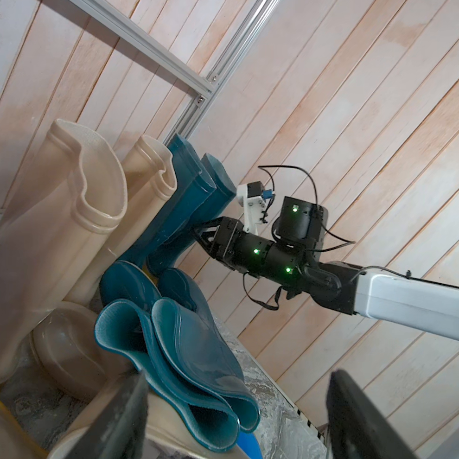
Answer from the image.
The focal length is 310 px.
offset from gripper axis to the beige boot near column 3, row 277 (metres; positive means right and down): -0.227, 0.104
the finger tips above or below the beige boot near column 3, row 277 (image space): below
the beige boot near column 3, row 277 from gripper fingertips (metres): 0.307
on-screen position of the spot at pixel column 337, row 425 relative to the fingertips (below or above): below
